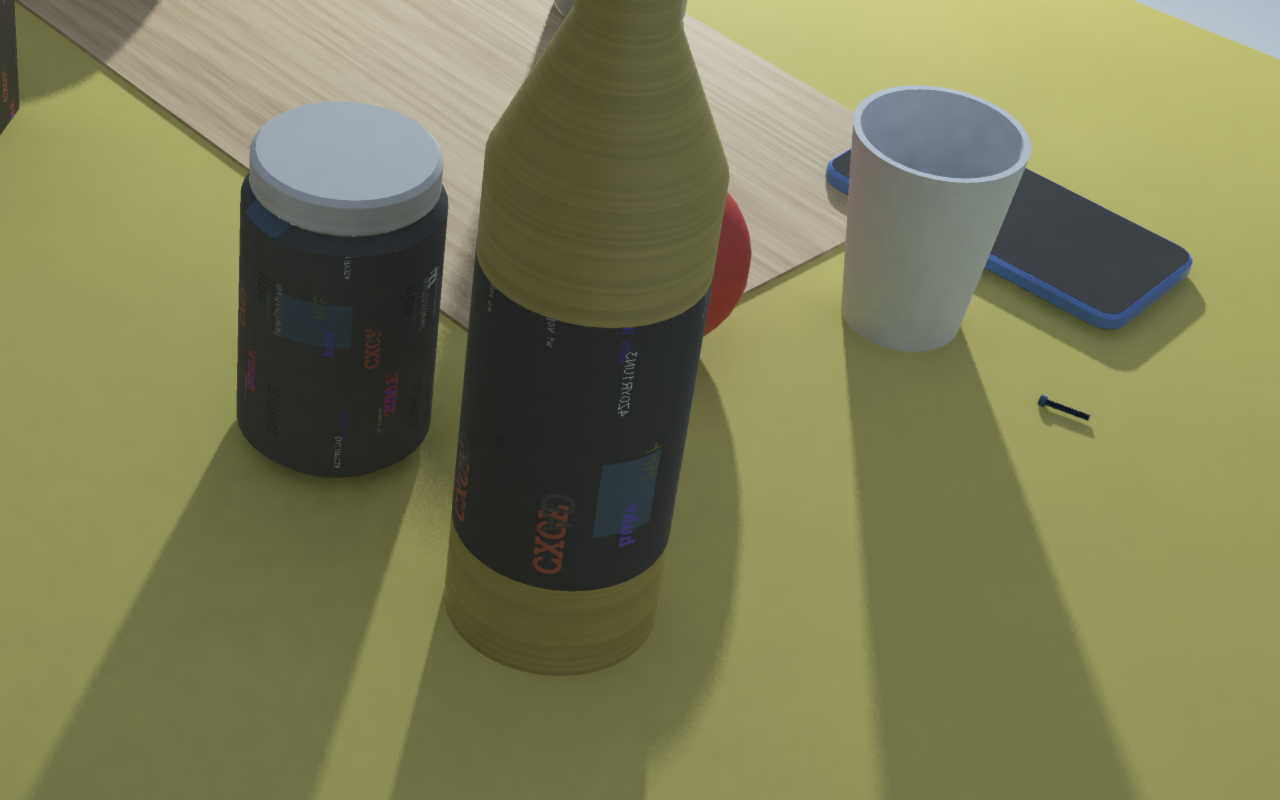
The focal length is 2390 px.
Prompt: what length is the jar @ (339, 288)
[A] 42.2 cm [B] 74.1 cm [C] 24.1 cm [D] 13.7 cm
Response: D

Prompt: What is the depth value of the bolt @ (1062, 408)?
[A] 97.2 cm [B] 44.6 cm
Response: A

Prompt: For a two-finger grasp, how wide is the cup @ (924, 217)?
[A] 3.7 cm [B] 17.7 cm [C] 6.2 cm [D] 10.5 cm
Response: C

